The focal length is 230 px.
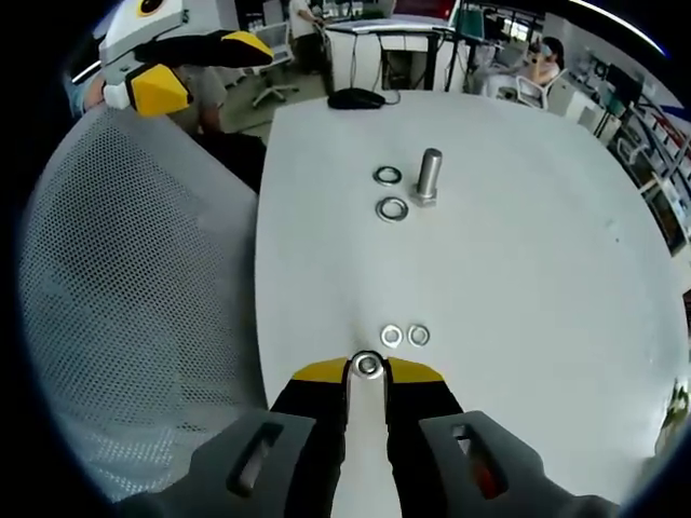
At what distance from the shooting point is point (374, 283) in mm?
207

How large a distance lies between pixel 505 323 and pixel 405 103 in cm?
43.6

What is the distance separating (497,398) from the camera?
14.8 cm

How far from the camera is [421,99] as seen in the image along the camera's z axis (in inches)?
15.66

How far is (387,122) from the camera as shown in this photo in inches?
13.48

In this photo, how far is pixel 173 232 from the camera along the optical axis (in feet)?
0.495

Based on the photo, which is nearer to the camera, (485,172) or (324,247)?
(324,247)

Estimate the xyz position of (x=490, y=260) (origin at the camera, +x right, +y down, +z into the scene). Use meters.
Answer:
(0.137, 0.003, 0.212)

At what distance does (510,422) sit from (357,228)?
25.2 centimetres

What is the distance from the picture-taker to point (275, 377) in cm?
16.8

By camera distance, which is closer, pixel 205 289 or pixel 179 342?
pixel 179 342

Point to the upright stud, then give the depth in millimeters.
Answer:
(428,175), 213 millimeters

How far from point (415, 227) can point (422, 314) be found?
0.305ft

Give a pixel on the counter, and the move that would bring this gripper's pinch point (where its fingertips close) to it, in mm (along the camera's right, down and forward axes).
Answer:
(519, 270), offset (163, -41, 78)

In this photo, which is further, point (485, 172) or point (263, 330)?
point (485, 172)

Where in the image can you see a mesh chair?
(130, 280)

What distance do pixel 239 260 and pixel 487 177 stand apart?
1.110 ft

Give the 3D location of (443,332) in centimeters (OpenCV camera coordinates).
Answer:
(7.2, 6.6, 18.2)

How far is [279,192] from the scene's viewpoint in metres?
0.269

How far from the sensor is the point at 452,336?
18.0 cm

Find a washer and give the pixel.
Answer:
(367, 366)
